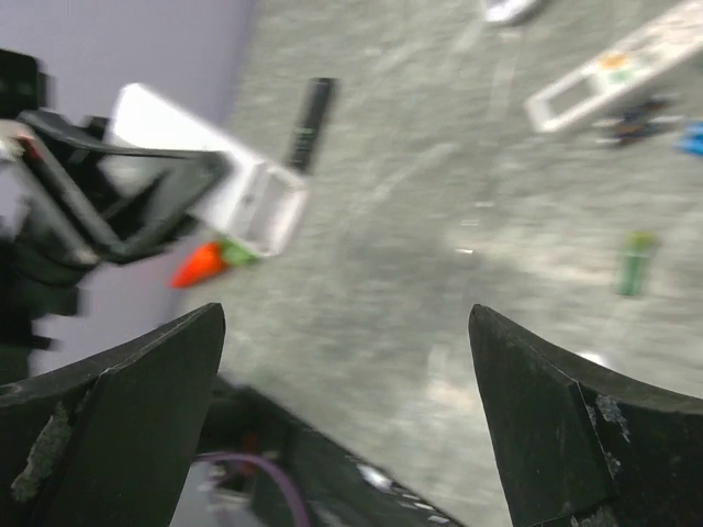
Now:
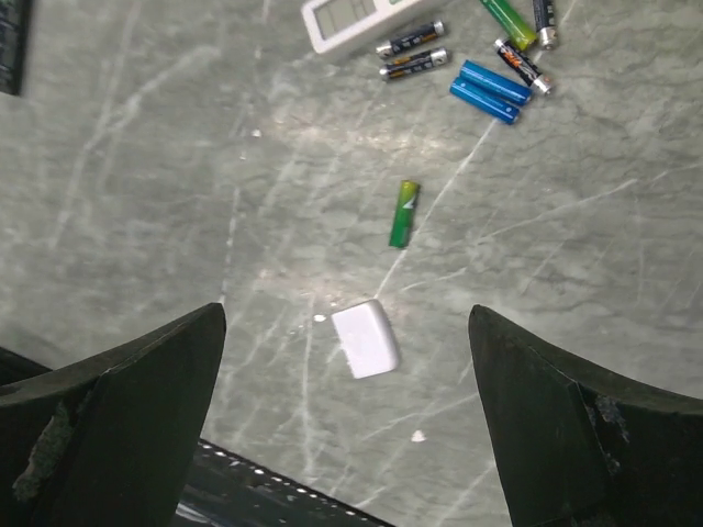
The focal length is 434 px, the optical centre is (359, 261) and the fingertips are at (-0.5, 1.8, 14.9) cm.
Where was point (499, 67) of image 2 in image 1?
out of view
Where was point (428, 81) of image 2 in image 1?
[654, 145]
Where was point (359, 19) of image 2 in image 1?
[582, 101]
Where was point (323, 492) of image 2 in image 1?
out of view
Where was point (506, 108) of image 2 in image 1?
out of view
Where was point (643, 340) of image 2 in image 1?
out of view
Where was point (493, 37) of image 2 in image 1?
out of view
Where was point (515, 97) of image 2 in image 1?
out of view
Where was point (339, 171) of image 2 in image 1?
[562, 229]
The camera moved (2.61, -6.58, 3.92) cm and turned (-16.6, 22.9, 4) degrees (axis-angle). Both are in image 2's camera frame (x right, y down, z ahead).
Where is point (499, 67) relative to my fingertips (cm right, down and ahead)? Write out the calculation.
In image 1: out of view, so can't triangulate
Depth ≈ 25.7 cm
Right of the camera ≈ 8.4 cm
Down from the camera ≈ -11.6 cm
Offset = (right, down, depth) - fingertips = (8.4, -11.6, 25.7) - (-0.5, 1.8, 14.9) = (8.9, -13.4, 10.8) cm
Would closing now pinch that exact spot? no
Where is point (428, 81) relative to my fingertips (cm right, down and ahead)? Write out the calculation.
In image 1: (654, 145)
Lens distortion: small
Without the rotation = (654, 145) rotated by (16.6, -22.9, -4) degrees = (453, 13)
Parallax in y = 13 - 81 = -68 px
Pixels from centre = 13 - 261 = -248 px
Depth = (focal length · move down - pixels from centre · move ahead) / parallax = (434 · (-6.58) - (-248) · 3.92) / (-68) = (-2855.72 - (-972.16)) / (-68) = -1883.56 / (-68) = 27.7 cm
Right of the camera = (x - centre x) · depth / focal length = (428 - 359) · 27.7 / 434 = 4.4 cm
Down from the camera = (y - centre y) · depth / focal length = (81 - 261) · 27.7 / 434 = -11.5 cm
Offset = (right, down, depth) - fingertips = (4.4, -11.5, 27.7) - (-0.5, 1.8, 14.9) = (4.9, -13.3, 12.8) cm
Would closing now pinch that exact spot? no
